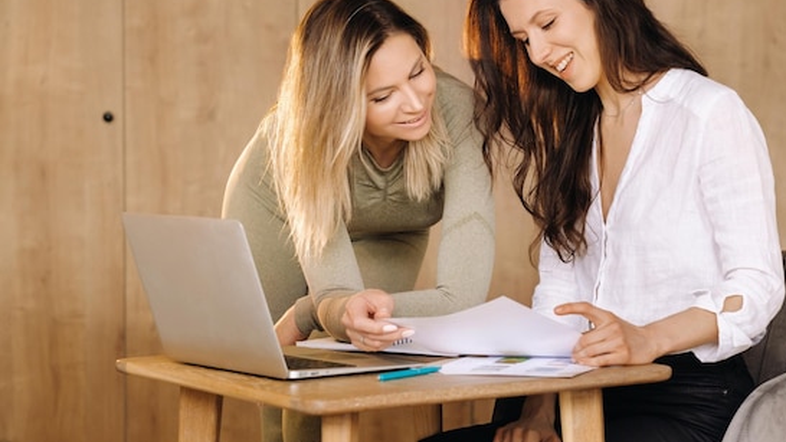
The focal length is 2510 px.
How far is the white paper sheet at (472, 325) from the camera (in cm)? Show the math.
Edge pixels: (394, 324), (575, 326)
Actual size across the line of sight: about 31.3 cm
Size in the image = sqrt((575 - 394)^2 + (326 - 324)^2) = 181 px
Depth = focal length * actual size / size in the image = 2510 * 31.3 / 181 = 434.0 cm
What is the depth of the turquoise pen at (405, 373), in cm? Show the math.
Edge pixels: (378, 378), (441, 367)
Actual size across the line of sight: about 10.8 cm
Size in the image = sqrt((441 - 378)^2 + (378 - 367)^2) = 64 px
Depth = focal length * actual size / size in the image = 2510 * 10.8 / 64 = 423.6 cm
